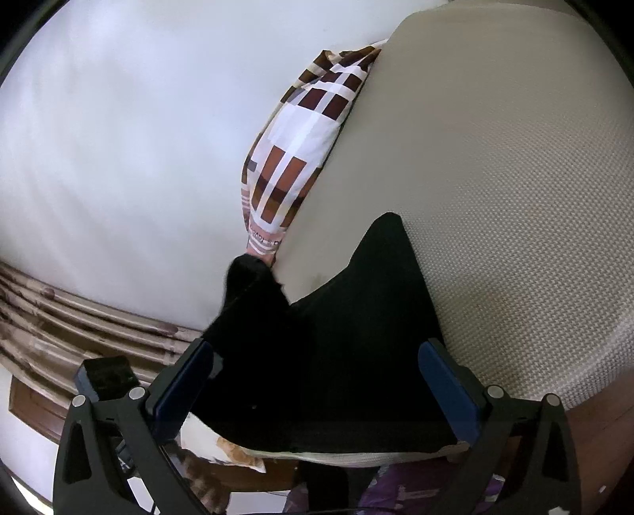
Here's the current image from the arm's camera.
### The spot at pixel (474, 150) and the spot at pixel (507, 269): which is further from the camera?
spot at pixel (474, 150)

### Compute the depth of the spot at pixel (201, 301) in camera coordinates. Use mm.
1136

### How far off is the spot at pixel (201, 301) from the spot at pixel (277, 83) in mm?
1027

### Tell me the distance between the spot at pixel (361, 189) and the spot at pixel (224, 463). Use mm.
1032

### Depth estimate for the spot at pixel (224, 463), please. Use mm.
683

